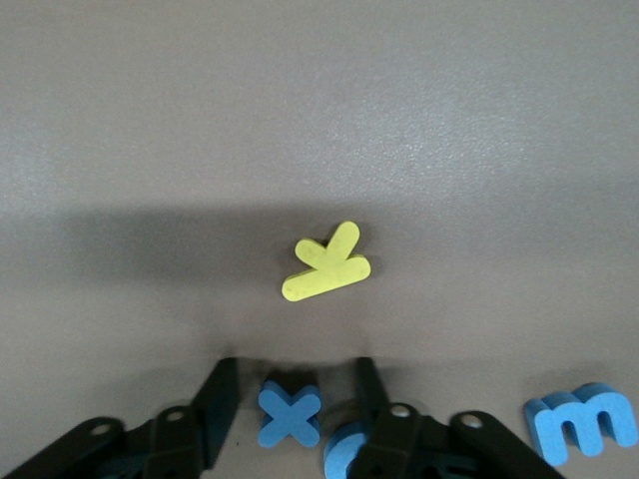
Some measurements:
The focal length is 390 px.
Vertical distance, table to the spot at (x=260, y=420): 0.00 metres.
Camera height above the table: 0.15 metres.
